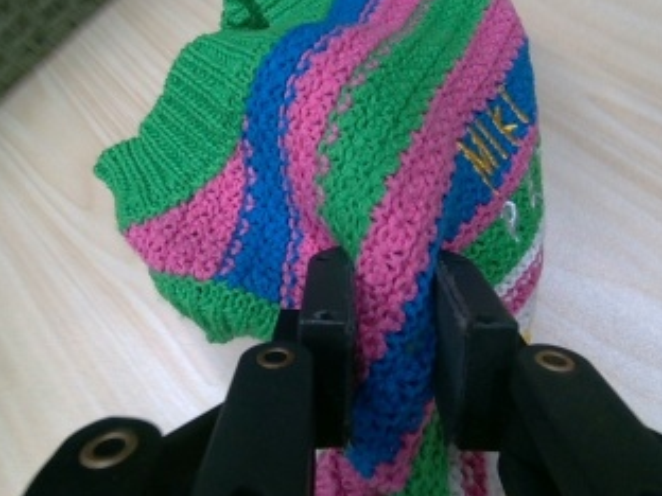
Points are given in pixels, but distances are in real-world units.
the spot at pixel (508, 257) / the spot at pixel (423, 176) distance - 3.0 cm
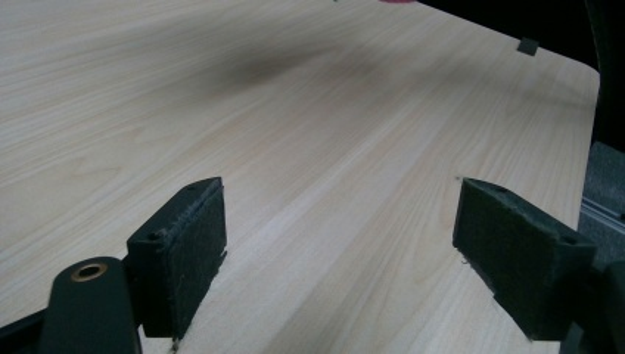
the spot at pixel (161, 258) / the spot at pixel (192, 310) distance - 1.9 cm
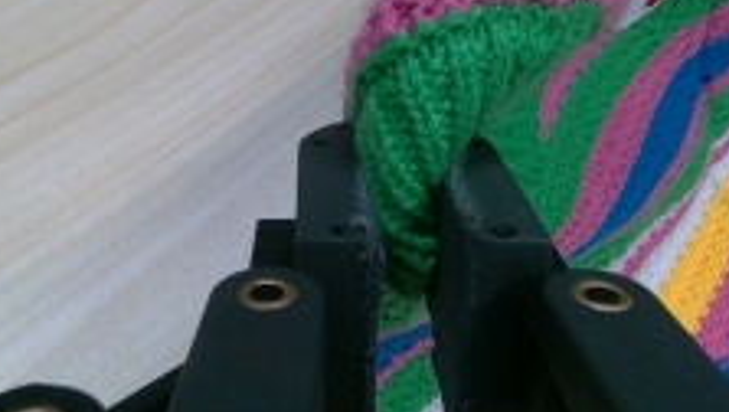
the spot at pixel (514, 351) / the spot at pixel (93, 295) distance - 13.1 cm
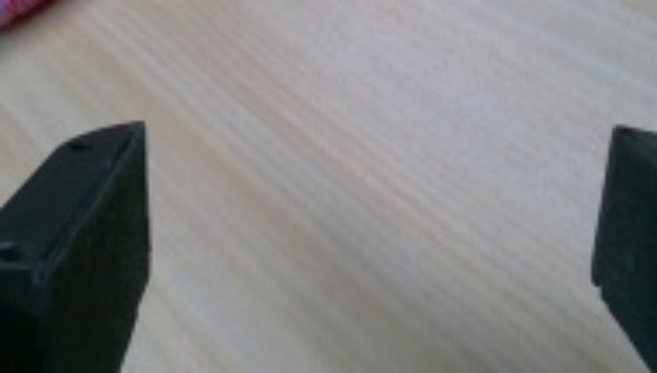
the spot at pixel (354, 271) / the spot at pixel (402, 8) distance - 5.9 cm
